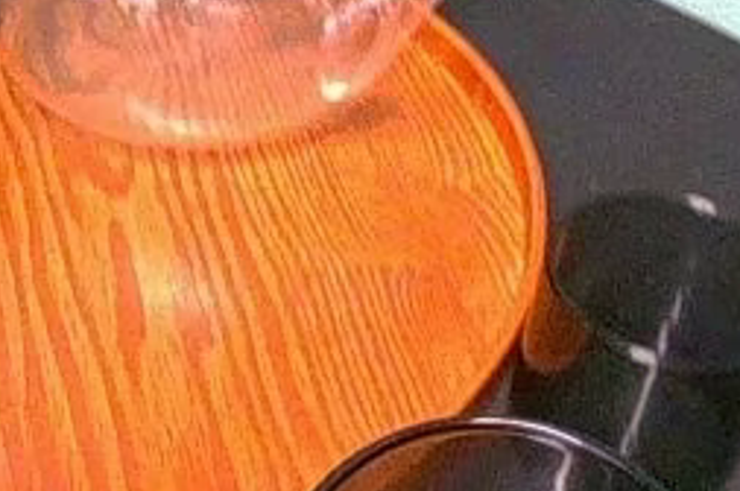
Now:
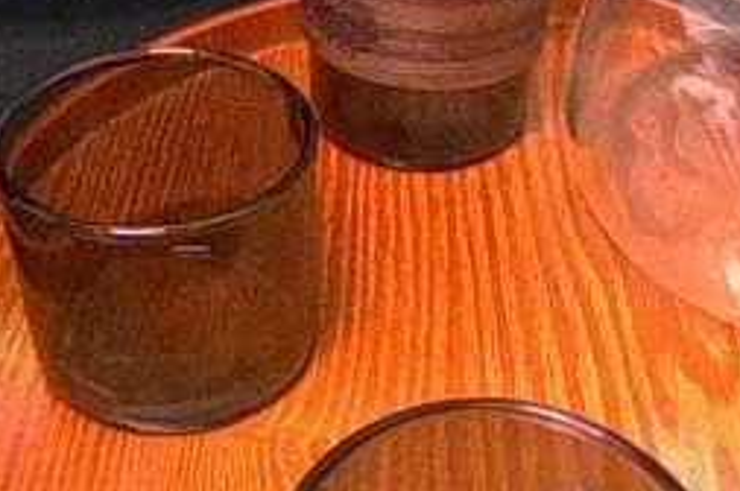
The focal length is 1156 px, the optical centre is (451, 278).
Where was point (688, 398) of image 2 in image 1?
[93, 197]
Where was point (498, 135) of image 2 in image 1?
out of view
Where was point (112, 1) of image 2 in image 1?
out of view
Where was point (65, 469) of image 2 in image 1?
out of view
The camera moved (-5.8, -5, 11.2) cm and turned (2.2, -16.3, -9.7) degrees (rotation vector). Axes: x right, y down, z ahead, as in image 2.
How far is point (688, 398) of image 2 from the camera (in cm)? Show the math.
In image 1: (93, 197)
Lens distortion: small
Corrected for the turn = (93, 197) rotated by (-2.2, 16.3, 9.7) degrees = (446, 215)
Disparity in x = 446 - 688 = -242 px
Pixels from centre = 446 - 451 = -5 px
Depth = (focal length * move right - pixels from centre * move ahead) / disparity = (1156 * (-5.8) - (-5) * 11.2) / (-242) = (-6704.8 - (-56)) / (-242) = -6648.8 / (-242) = 27.5 cm
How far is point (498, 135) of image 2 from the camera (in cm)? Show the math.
In image 1: out of view, so can't triangulate
Estimated depth ~ 33.2 cm
